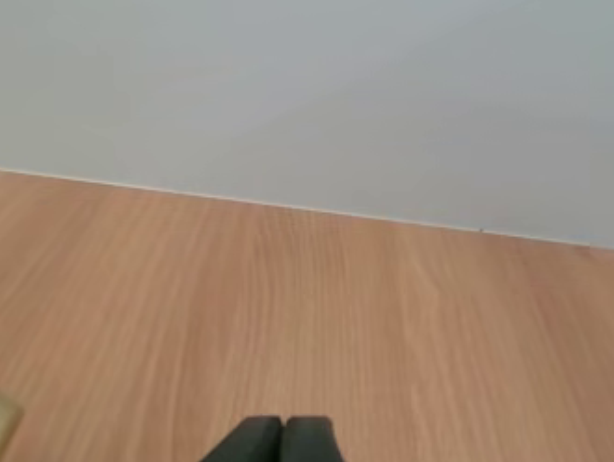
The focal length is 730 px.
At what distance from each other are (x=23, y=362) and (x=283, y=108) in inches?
8.70

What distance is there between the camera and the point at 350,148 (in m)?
0.478

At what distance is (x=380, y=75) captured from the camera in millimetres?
453

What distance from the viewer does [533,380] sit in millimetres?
363

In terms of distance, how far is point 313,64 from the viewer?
452mm

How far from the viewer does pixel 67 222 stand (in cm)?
45.1

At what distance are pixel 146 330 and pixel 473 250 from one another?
0.224 metres

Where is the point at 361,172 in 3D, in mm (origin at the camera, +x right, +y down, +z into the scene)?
(37, -39, 486)

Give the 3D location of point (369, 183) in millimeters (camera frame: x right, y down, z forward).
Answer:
(43, -32, 490)

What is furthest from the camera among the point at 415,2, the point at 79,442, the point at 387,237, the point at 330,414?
the point at 387,237

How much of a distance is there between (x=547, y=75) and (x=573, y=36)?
28mm

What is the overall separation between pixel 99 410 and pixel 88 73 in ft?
0.764

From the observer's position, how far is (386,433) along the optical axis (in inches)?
12.55

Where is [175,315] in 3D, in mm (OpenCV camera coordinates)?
(-67, 44, 379)

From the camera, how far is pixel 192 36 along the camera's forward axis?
44.7cm

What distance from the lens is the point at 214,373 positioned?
0.343 meters

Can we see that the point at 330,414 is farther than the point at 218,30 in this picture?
No

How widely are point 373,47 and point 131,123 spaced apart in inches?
6.38

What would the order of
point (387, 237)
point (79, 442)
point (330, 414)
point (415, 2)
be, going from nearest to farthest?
point (79, 442) < point (330, 414) < point (415, 2) < point (387, 237)

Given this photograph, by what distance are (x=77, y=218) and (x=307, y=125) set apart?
155mm

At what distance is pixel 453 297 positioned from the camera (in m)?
0.424

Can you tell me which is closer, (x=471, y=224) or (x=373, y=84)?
(x=373, y=84)

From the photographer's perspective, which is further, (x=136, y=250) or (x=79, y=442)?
(x=136, y=250)
